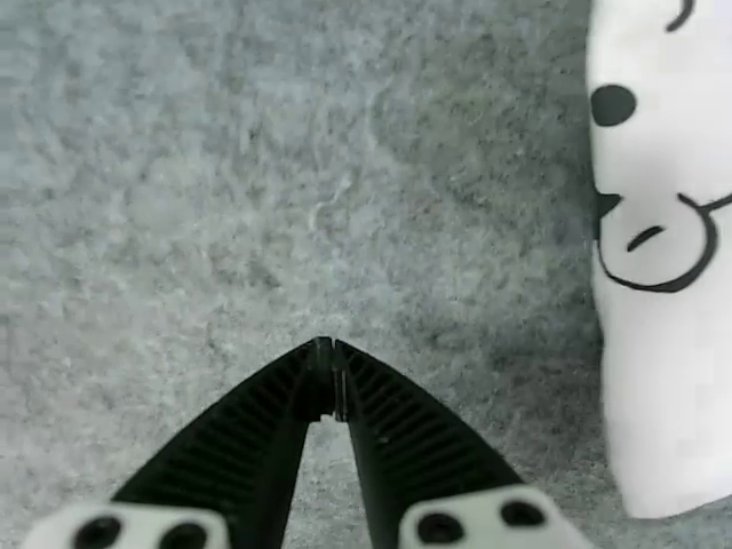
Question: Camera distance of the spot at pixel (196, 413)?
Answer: Depth: 0.18 metres.

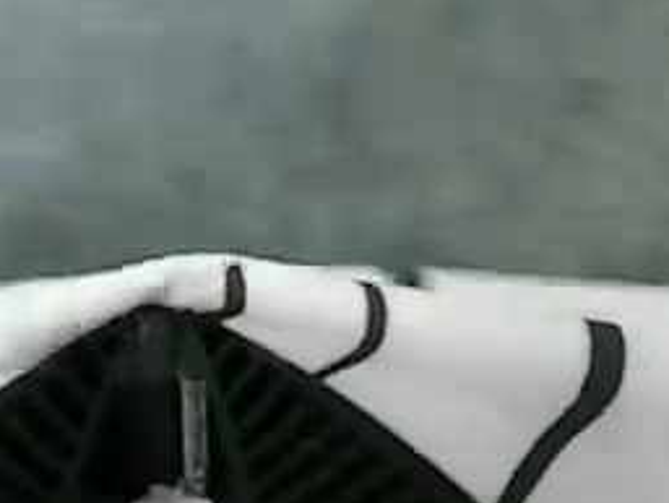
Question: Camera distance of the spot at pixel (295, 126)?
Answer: Depth: 0.14 metres.

